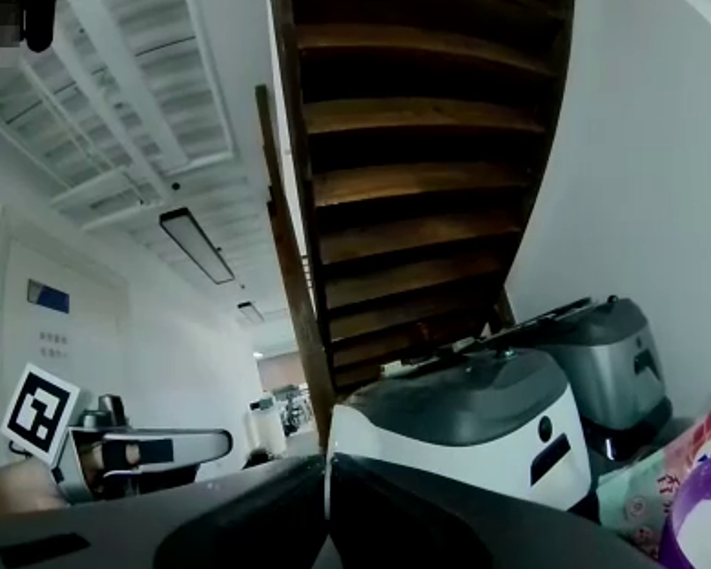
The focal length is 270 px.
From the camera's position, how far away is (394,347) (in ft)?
6.125

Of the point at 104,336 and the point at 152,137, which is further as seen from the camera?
the point at 104,336

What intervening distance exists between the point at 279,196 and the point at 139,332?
1.511m

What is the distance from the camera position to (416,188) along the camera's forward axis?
3.885ft

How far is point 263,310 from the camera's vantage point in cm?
466.0

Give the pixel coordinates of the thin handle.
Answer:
(329, 486)

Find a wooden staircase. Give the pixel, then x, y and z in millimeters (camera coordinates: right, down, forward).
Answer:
(405,95), at (215, -777, 1039)

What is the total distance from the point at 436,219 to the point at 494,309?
0.939 metres

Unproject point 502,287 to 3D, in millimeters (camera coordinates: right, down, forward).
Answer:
(1021, 1, 1824)

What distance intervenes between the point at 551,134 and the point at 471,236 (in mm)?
673

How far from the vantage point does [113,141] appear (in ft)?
3.316

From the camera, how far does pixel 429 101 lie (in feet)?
3.421

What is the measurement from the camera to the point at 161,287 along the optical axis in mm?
2284

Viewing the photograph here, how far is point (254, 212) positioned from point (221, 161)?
904 millimetres

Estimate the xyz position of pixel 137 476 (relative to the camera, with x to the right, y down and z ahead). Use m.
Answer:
(-0.183, 0.159, 0.155)

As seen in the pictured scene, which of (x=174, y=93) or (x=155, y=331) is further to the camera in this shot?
(x=155, y=331)

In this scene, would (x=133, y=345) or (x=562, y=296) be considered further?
(x=133, y=345)

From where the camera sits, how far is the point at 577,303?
1.051m

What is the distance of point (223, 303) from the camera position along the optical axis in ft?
12.717
